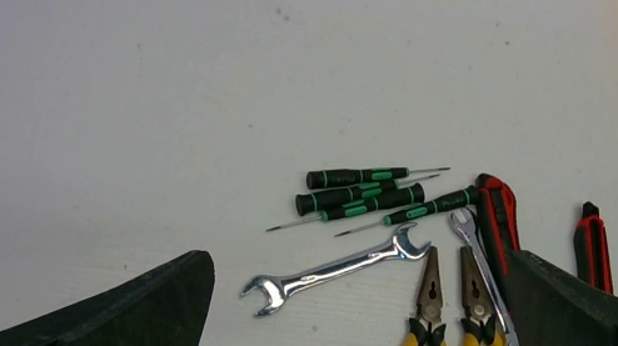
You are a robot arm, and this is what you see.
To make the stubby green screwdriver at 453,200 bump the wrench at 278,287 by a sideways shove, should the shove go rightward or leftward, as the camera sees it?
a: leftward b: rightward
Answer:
a: leftward
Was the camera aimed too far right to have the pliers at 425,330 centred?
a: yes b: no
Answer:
b: no
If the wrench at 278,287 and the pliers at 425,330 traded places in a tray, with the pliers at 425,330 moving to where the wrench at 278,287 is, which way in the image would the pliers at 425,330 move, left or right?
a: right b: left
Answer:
b: left
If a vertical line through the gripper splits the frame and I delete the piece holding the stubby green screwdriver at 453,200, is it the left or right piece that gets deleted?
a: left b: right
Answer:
b: right
